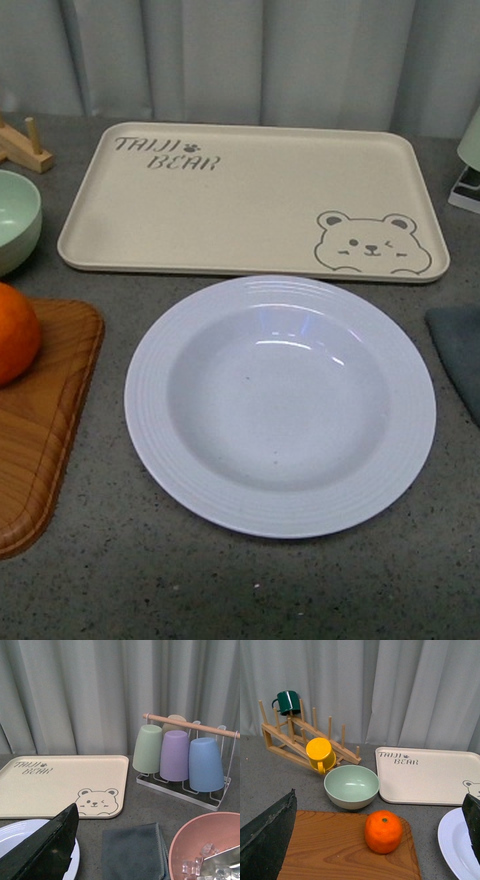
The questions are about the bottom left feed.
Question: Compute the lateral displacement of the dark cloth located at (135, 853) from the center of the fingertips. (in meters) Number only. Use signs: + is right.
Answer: -0.030

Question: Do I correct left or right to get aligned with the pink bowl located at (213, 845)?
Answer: right

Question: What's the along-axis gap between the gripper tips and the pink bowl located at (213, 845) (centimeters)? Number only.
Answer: 17.9

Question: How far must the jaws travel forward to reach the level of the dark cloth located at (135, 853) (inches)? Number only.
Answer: 7.5

